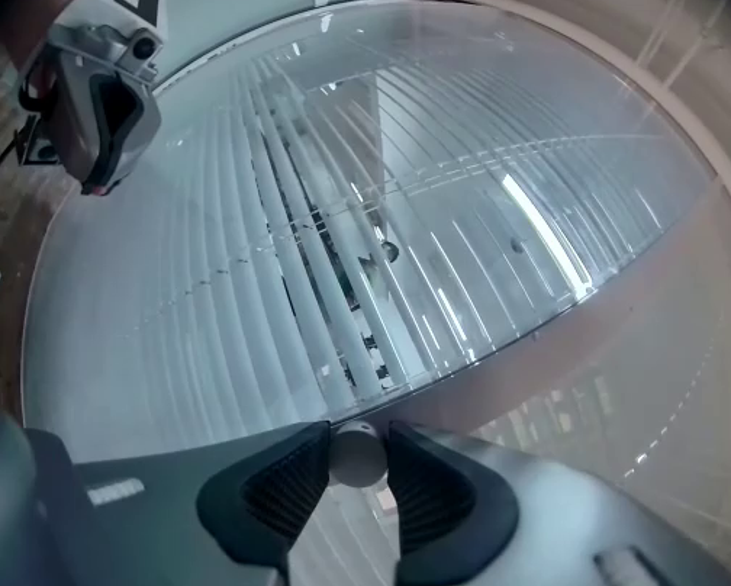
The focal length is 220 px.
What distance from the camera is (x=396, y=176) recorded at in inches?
7.42

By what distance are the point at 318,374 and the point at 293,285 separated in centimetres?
6.9

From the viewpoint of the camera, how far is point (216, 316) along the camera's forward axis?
0.531ft

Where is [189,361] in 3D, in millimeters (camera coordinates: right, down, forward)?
(-152, 56, 152)

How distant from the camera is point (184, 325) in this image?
0.16 m

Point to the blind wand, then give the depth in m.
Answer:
[356, 456], 0.096 m

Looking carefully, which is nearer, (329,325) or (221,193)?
(329,325)

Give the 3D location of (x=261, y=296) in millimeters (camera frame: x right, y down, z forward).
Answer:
(-81, 2, 163)

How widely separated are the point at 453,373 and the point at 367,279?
84 mm

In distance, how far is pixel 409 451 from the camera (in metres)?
0.08

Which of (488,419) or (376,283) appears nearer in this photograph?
(488,419)

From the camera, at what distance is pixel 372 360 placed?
5.34 inches

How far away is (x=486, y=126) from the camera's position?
0.652 feet

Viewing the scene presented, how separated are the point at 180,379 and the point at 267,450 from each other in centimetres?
15.4

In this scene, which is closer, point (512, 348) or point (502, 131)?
point (512, 348)

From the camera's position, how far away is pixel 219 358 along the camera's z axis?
15.0 cm

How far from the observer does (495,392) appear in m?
0.10

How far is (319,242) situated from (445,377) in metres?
0.13
